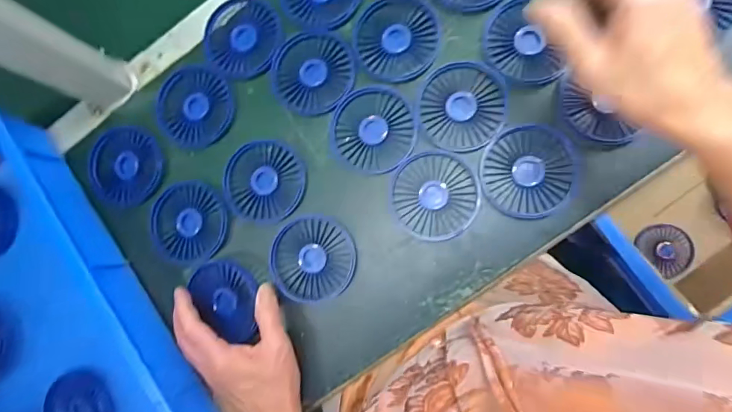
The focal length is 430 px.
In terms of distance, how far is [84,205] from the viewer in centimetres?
48.5

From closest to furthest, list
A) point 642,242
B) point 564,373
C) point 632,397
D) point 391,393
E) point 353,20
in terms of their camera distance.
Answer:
point 632,397 < point 564,373 < point 391,393 < point 353,20 < point 642,242

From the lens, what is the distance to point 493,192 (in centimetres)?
41.8

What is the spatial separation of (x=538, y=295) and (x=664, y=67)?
0.919 feet

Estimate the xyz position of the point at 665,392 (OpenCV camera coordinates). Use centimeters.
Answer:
(14.0, 8.8, 20.2)

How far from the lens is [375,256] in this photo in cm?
43.3

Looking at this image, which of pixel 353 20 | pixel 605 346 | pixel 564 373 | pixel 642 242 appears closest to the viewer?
pixel 564 373

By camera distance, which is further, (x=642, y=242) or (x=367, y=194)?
(x=642, y=242)

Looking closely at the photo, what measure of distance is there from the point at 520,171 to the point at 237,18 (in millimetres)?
339

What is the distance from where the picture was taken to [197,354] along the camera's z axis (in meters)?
0.415

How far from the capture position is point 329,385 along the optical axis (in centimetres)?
44.2

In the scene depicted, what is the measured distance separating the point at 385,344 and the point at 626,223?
53.2 cm

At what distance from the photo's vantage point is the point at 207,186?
0.466 m

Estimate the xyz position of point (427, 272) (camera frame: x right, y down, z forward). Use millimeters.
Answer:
(61, 66, 425)

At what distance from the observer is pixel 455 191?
1.397 ft

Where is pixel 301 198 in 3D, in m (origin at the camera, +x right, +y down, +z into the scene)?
(-0.068, -0.007, 0.453)

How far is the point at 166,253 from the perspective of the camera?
46.9 centimetres

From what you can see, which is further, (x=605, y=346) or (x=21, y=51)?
(x=21, y=51)

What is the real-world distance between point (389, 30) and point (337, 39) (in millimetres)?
55

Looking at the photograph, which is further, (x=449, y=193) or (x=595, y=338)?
(x=449, y=193)

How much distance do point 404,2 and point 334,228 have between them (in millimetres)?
241

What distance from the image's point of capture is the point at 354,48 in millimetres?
446

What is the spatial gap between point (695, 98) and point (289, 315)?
1.244 feet
